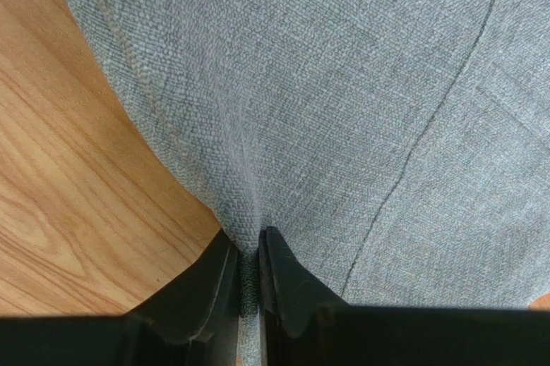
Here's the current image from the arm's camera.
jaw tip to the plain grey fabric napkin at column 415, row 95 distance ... 7 centimetres
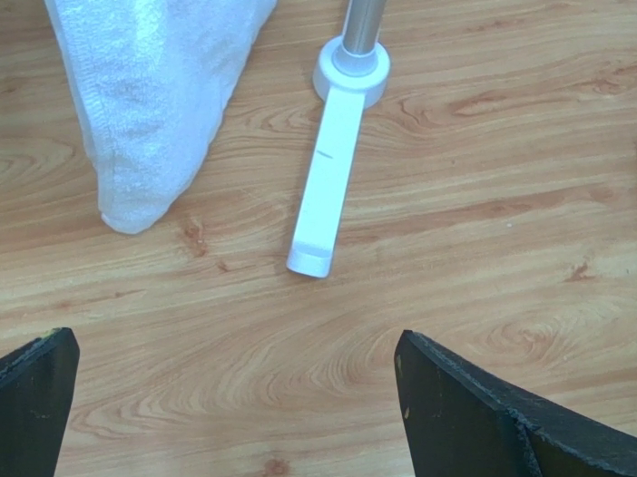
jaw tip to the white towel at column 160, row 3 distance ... 17 centimetres
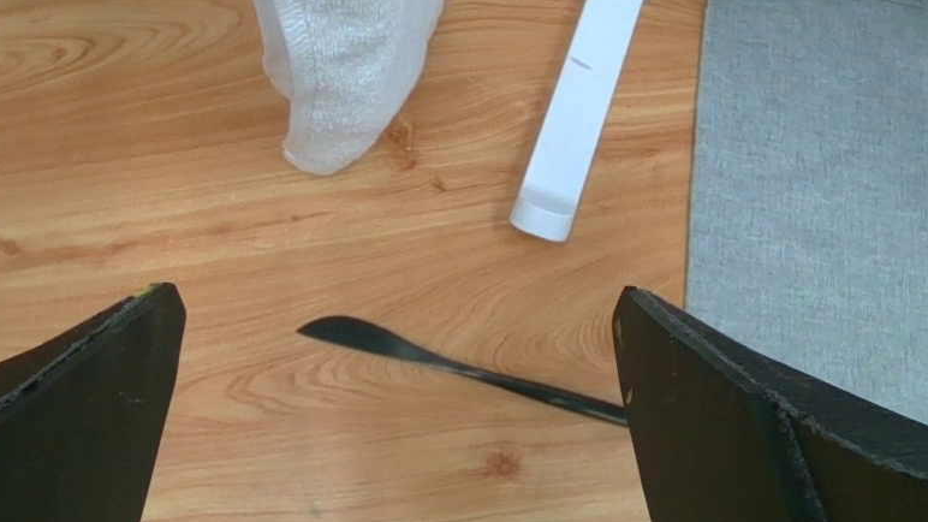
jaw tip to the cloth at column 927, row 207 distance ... 37 centimetres
